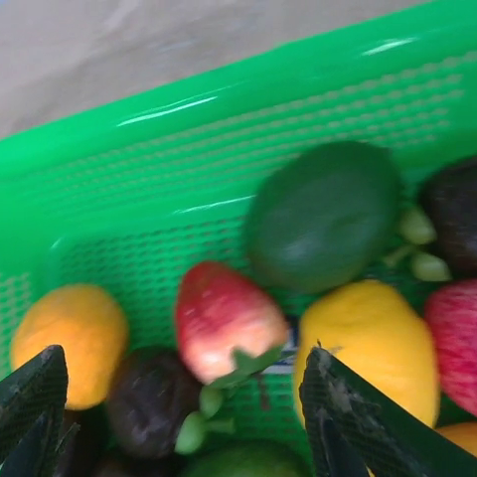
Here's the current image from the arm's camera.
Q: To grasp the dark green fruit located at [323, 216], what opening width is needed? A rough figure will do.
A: 8 centimetres
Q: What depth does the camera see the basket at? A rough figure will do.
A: 24 centimetres
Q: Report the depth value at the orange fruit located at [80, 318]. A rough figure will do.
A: 23 centimetres
